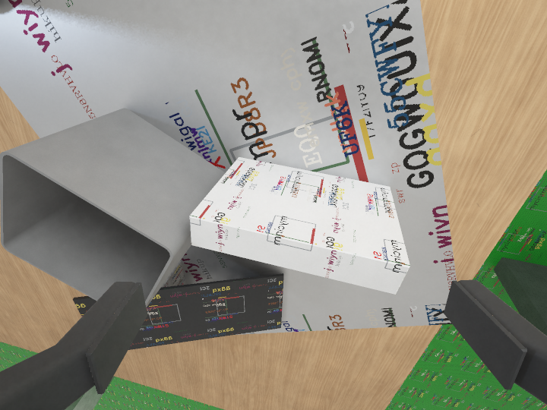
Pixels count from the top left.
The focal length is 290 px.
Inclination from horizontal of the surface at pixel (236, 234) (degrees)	0
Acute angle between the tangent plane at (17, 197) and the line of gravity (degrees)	0
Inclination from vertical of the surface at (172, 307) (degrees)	68
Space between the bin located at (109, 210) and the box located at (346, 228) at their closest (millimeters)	9
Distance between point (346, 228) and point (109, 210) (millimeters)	172
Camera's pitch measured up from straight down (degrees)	34
